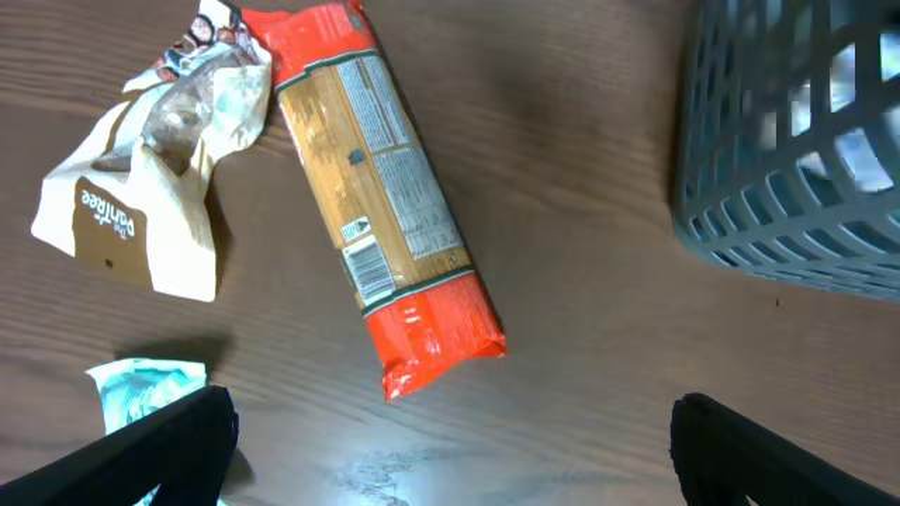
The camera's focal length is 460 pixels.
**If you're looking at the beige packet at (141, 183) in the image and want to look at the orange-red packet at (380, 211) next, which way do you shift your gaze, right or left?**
Right.

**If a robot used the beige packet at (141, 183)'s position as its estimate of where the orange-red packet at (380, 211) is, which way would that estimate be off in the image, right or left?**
Left.

